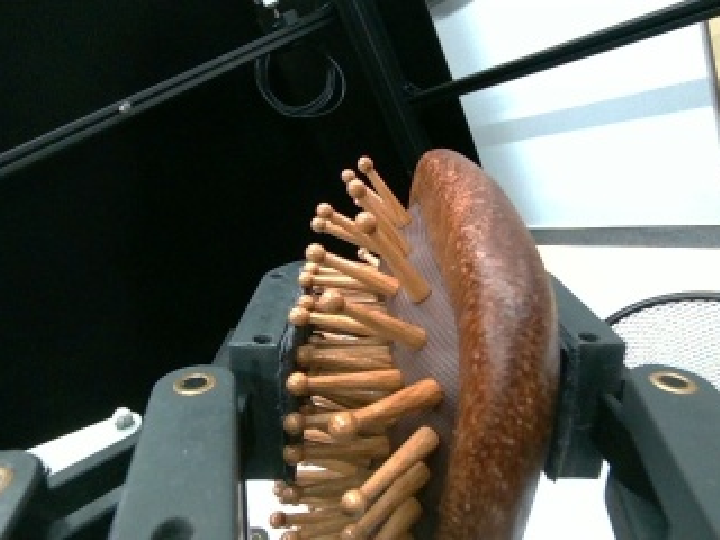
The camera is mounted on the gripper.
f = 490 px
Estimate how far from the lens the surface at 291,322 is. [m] 0.088 m
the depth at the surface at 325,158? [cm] 152.3 cm
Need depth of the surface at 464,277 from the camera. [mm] 76 mm
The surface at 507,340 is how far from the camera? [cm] 6.8 cm
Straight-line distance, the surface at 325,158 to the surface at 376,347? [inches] 58.2 in
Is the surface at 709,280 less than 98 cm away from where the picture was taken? yes
